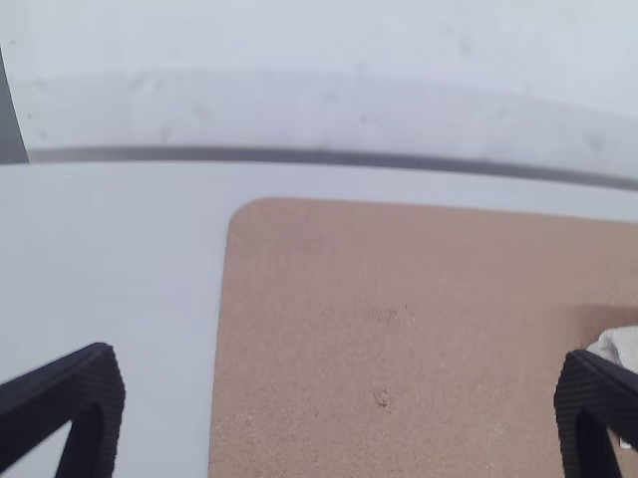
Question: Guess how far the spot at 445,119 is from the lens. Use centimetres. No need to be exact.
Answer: 73

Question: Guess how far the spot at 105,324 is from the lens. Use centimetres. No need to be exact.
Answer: 39

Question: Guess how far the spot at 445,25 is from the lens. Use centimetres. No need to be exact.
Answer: 61

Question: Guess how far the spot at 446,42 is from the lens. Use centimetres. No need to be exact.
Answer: 63

